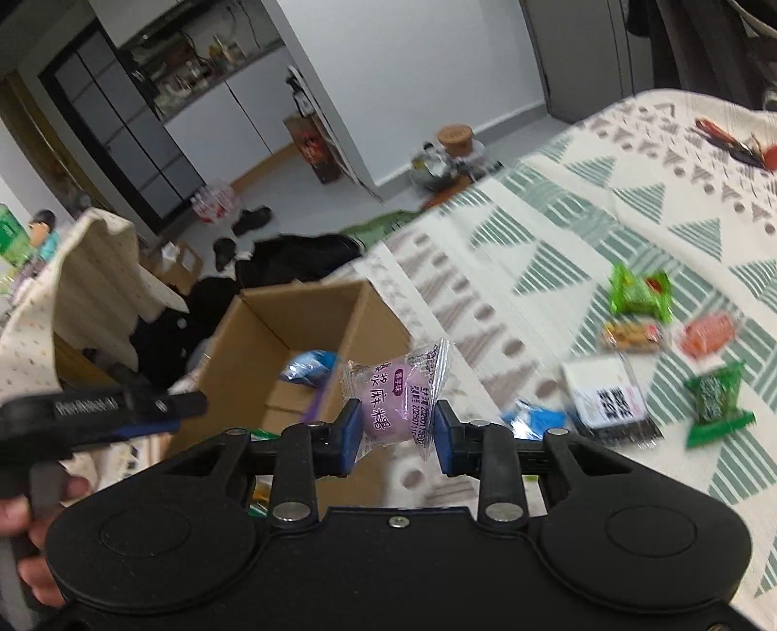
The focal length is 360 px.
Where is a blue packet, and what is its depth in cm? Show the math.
Position in the image: (309, 369)
Edges: (304, 384), (311, 350)
Size in the image = √((311 − 304)² + (384 − 350)²) = 35 px
Physical size ≈ 3.3 cm
Depth = focal length × physical size ÷ size in the image = 360 × 3.3 ÷ 35 = 33.9 cm
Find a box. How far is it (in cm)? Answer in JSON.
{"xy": [268, 325], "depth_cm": 36.1}
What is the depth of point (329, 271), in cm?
100.5
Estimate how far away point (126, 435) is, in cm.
14.5
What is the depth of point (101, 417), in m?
0.131
